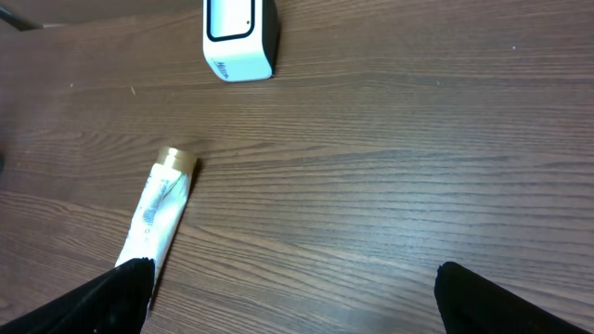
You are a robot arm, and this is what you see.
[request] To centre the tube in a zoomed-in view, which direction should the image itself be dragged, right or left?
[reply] right
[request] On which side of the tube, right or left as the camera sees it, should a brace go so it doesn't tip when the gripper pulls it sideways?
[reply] right
